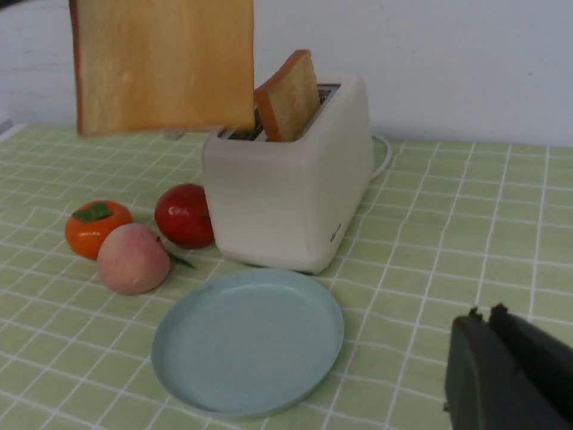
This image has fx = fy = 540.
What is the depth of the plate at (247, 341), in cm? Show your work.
True size ≈ 18.4 cm
Opposite edges: (156, 374), (341, 314)
Apparent size = sqrt((341 - 156)^2 + (374 - 314)^2) = 194 px
Distance from the camera = focal length * true size / apparent size = 540 * 18.4 / 194 = 51.2 cm
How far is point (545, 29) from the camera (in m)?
0.685
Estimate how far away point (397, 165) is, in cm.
77.1
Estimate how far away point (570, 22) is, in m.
0.669
